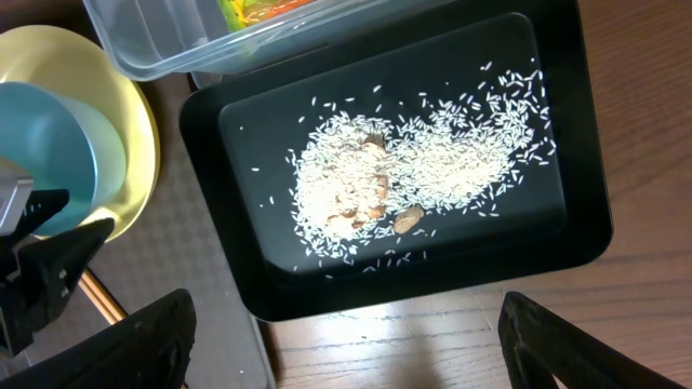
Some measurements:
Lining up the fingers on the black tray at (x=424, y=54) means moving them 58 millimeters right and 57 millimeters up.
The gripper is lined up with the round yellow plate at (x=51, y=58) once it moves 245 millimeters left and 53 millimeters up.
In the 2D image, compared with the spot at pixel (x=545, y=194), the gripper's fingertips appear lower.
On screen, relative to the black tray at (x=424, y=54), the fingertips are lower.
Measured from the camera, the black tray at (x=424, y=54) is 254 millimeters away.
